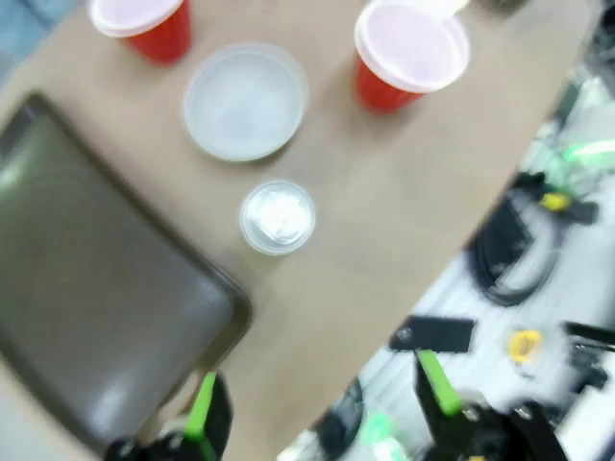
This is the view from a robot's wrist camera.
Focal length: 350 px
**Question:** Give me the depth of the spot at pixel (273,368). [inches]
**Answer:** 14.1

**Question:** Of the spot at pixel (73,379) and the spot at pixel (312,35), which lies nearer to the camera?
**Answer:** spot at pixel (73,379)

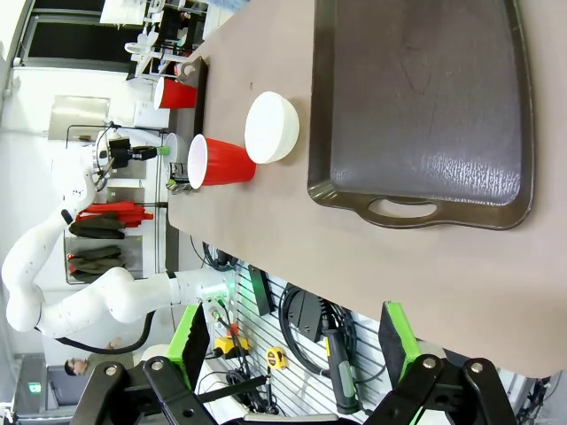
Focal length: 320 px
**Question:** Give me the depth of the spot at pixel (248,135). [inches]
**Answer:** 20.3

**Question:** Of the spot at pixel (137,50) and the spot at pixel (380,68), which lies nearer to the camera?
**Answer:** spot at pixel (380,68)

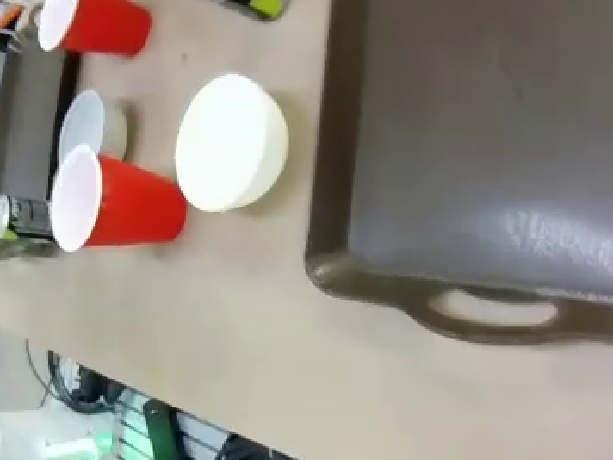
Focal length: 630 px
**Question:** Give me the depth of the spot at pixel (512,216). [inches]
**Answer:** 14.5

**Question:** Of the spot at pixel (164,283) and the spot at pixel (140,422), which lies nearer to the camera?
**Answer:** spot at pixel (164,283)

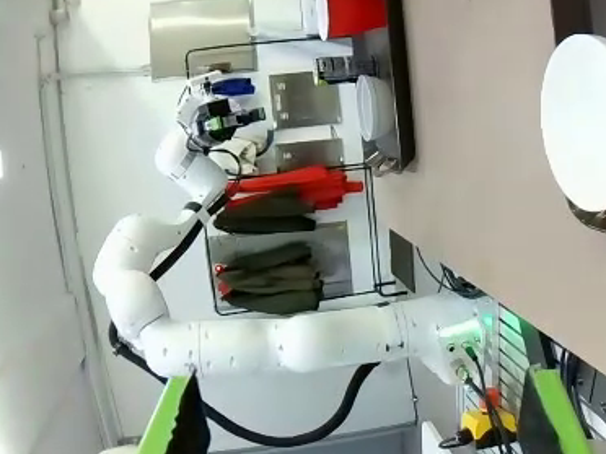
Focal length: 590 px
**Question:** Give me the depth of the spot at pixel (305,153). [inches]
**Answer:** 172.9

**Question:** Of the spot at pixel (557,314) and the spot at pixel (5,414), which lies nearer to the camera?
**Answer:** spot at pixel (557,314)

